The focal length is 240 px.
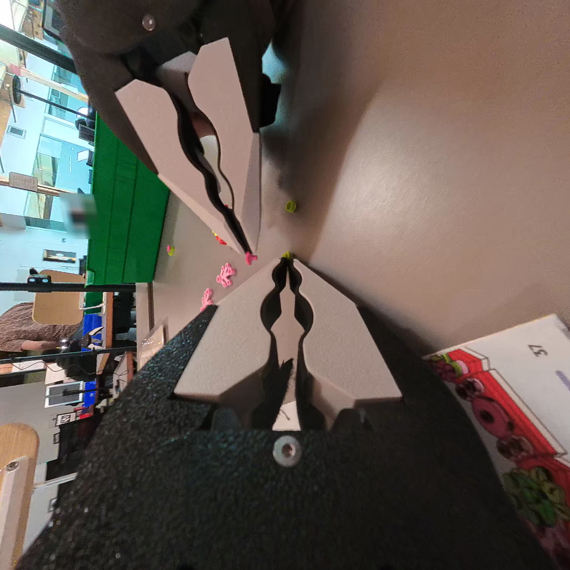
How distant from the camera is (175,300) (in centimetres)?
35.6

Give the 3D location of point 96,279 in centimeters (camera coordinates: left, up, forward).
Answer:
(32.1, 0.9, 40.8)

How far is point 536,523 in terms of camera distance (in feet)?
0.218

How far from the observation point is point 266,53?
0.637 feet

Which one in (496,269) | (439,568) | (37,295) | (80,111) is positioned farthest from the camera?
(80,111)

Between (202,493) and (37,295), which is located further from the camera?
(37,295)

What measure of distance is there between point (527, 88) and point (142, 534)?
0.483ft

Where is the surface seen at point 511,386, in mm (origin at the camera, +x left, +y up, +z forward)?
(-68, -31, 72)

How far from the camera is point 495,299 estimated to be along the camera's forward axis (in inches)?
3.07

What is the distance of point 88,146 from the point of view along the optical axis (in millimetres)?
4916

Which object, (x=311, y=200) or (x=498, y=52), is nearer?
(x=498, y=52)

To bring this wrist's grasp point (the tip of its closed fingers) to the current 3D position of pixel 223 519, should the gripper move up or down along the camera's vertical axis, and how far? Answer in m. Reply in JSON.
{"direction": "down", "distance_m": 0.055}

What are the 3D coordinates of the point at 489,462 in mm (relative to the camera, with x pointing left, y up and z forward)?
(-44, -38, 52)

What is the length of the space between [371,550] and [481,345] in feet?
0.223

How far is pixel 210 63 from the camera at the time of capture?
0.376ft

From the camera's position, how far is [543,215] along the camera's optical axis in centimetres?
7.1

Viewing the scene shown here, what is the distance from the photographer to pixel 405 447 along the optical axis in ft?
0.166

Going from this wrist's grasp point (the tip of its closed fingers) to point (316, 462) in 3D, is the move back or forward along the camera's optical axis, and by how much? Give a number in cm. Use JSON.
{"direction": "back", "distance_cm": 10.4}

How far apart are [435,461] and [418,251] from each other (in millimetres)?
72

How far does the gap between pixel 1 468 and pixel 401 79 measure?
622 millimetres

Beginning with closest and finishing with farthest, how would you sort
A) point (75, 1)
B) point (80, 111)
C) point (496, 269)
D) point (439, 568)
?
point (439, 568) → point (496, 269) → point (75, 1) → point (80, 111)

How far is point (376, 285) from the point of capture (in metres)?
0.110

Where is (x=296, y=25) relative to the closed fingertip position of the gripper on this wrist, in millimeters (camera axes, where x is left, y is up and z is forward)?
(-8, 165, 14)

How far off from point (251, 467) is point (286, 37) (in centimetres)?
25.1

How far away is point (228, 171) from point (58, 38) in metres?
1.725

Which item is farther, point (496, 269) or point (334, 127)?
point (334, 127)

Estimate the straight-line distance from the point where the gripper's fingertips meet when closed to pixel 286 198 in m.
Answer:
0.046
